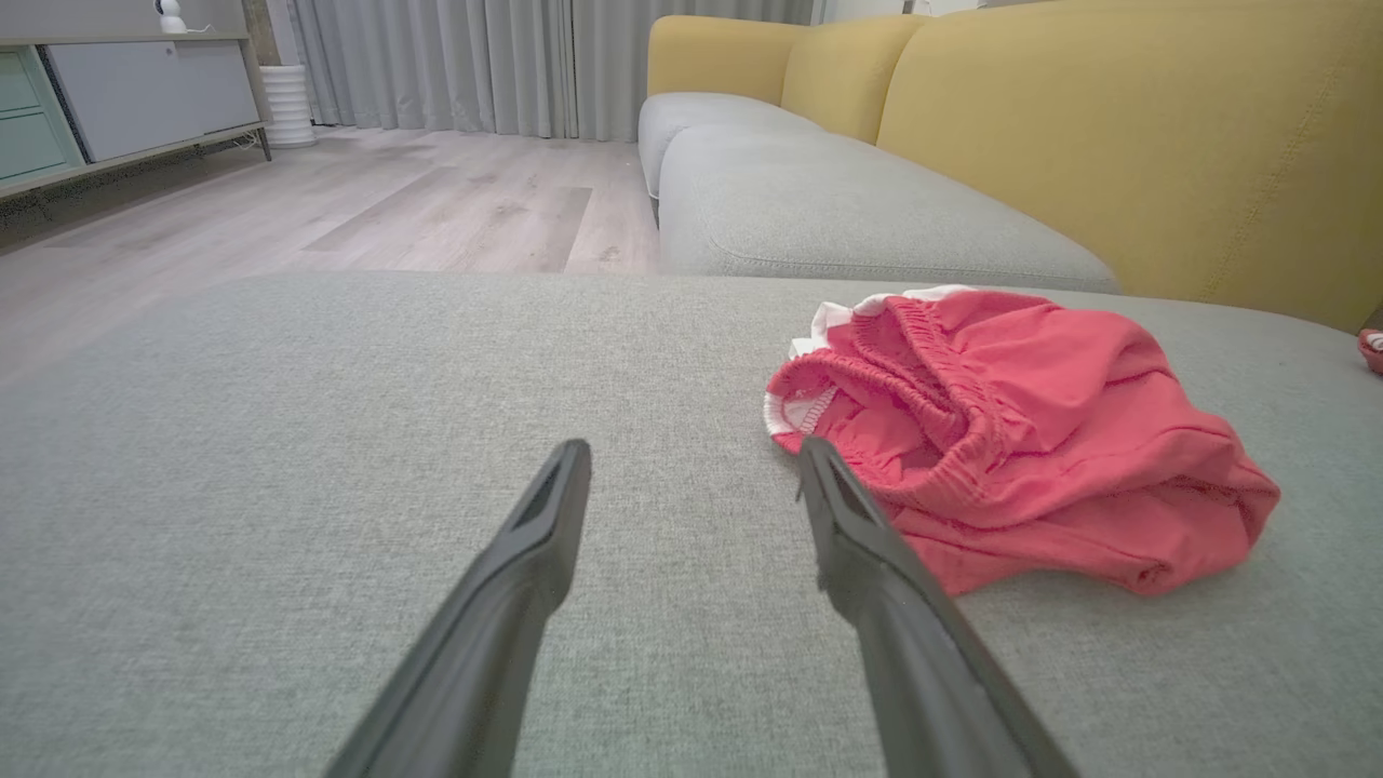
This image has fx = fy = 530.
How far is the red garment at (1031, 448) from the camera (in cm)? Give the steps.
Real size ≈ 14.9 cm
Opposite edges: (865, 302), (1183, 581)
Size in pixels = √((1183 − 865)² + (581 − 302)²) = 423 px
Distance = focal length × real size ÷ size in pixels = 530 × 14.9 ÷ 423 = 18.7 cm
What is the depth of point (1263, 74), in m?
0.537
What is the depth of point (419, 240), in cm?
152.6
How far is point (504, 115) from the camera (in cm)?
317.8
